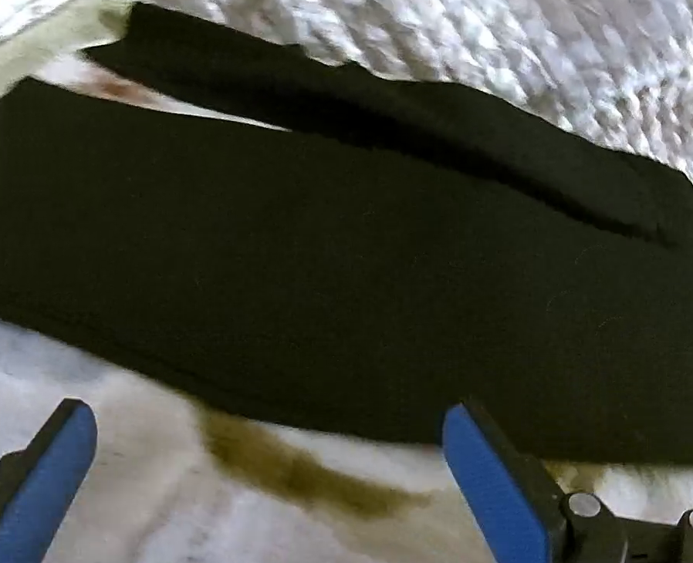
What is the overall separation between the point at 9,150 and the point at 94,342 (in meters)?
0.118

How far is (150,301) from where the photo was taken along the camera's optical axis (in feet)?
0.504

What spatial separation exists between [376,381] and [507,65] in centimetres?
41.7

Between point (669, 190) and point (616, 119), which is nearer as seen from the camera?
point (669, 190)

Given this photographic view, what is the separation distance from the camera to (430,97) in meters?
0.362

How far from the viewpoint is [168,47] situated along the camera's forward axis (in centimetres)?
29.8

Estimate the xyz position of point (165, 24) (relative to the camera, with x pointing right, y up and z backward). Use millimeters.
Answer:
(-130, 196, -302)

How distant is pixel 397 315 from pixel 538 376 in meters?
0.066

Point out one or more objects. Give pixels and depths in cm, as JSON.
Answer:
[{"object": "brownish stain", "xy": [313, 481], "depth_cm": 13.7}]

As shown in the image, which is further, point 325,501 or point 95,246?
point 95,246

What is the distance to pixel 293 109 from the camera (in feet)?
0.913

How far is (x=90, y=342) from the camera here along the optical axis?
136mm

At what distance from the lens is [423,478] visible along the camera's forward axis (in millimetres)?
148

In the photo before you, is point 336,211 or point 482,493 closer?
point 482,493

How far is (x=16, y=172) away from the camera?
169 mm

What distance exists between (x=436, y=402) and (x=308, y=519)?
62 mm

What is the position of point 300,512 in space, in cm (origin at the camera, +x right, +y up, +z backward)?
(-1.1, -6.8, -12.8)

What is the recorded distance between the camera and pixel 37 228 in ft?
0.509
